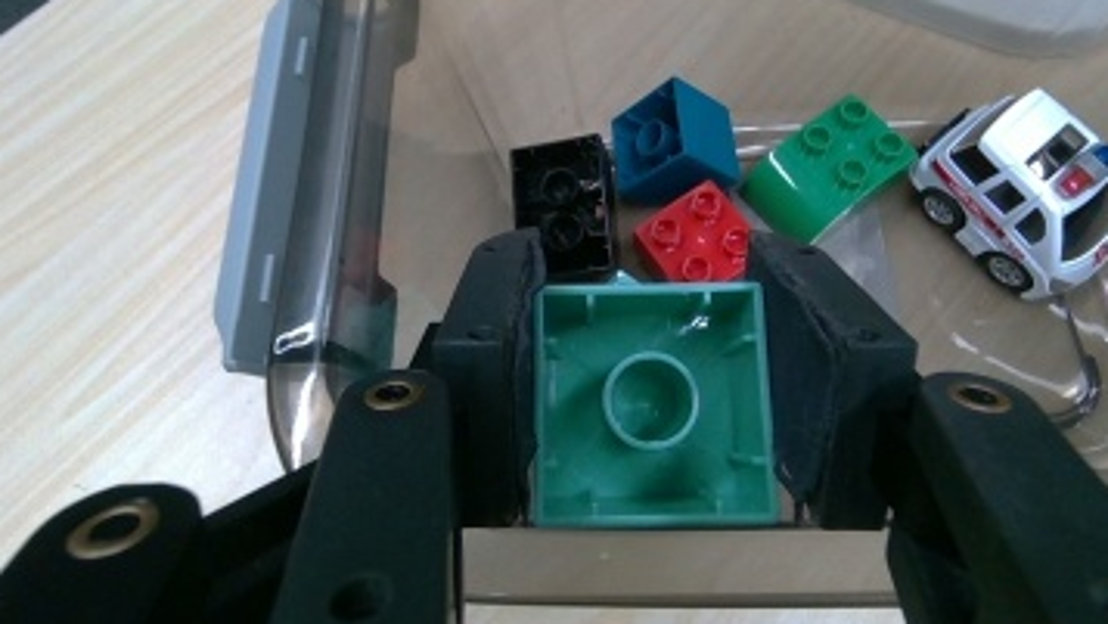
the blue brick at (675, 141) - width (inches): 1.7
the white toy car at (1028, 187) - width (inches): 2.4
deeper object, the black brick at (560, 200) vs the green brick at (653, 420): black brick
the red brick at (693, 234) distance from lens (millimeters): 219
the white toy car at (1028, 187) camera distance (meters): 0.197
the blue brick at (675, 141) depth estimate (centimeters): 22.7
